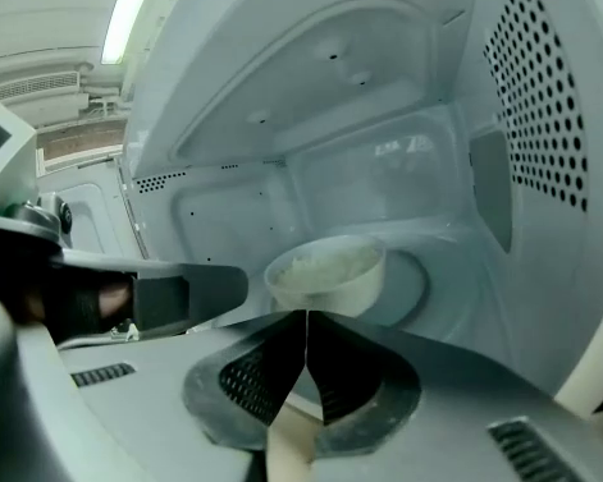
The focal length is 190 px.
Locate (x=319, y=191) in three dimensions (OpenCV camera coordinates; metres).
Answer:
(0.032, -0.091, 0.343)

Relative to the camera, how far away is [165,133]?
10.1 centimetres

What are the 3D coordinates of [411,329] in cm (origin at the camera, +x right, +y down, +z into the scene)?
(8.0, 6.7, 12.7)

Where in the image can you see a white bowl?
(327, 271)

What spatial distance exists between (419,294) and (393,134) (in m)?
0.216

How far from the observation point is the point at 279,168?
33.9 centimetres

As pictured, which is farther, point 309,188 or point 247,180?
point 309,188

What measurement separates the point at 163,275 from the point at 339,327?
79 mm

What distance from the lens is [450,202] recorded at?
0.228m

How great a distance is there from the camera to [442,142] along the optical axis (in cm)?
20.0

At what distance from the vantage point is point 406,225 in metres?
0.279

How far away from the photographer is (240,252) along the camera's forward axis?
0.283m

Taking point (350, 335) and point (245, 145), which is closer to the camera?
point (350, 335)

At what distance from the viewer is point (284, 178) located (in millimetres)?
350

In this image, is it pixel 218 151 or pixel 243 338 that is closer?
pixel 243 338

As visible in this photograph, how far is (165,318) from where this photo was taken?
7.4cm

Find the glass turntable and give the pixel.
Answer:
(412,287)

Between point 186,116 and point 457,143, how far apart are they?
0.288 m

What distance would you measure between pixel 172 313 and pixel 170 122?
10.5cm
